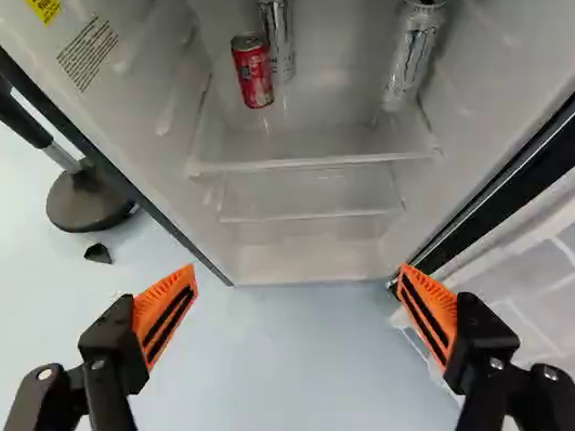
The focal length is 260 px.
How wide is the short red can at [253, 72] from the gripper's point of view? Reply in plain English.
The span of the short red can at [253, 72] from edge to edge is 5.5 cm.
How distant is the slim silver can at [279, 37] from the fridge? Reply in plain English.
Going straight from the fridge to the slim silver can at [279, 37] covers 28.9 cm.
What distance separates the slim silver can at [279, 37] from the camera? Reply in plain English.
Seen from the camera, the slim silver can at [279, 37] lies at a depth of 42.6 cm.
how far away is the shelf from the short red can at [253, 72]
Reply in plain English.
The vector from the short red can at [253, 72] to the shelf has a length of 16.6 cm.
